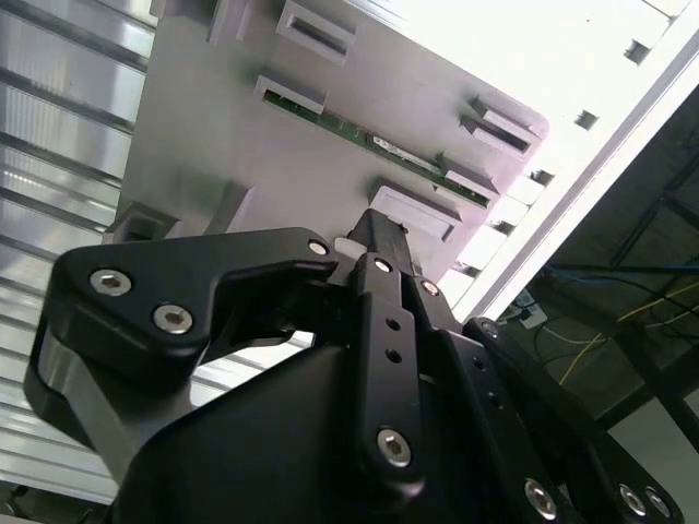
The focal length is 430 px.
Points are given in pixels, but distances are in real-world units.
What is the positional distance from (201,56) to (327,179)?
0.096 m

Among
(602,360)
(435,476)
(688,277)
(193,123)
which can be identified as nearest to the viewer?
(435,476)

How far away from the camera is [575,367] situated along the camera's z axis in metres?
1.499

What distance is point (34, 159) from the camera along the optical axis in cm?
26.9

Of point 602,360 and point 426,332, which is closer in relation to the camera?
point 426,332

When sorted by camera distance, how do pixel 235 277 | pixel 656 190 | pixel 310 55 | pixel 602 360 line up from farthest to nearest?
pixel 602 360 → pixel 656 190 → pixel 310 55 → pixel 235 277

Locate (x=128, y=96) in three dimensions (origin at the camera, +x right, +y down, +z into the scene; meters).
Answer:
(-0.127, -0.094, 0.247)

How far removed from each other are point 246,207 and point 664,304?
150.3 cm

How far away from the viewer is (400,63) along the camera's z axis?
0.230 meters

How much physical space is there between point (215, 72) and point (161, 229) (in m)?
0.104

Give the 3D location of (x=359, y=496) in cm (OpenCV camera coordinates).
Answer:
(0.2, 3.4, 6.2)

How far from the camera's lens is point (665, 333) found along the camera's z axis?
1.405m

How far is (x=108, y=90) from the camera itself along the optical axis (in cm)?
24.6

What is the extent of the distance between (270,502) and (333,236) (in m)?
0.235

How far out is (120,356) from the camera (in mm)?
69

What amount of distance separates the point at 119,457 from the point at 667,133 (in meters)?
1.339

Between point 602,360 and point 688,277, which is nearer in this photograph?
point 688,277

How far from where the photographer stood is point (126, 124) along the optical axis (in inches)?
10.10

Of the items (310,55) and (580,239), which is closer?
(310,55)

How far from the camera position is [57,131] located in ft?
0.850

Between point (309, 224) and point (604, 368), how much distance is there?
1585mm

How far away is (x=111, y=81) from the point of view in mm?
243

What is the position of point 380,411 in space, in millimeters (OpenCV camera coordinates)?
(5, 25, 70)
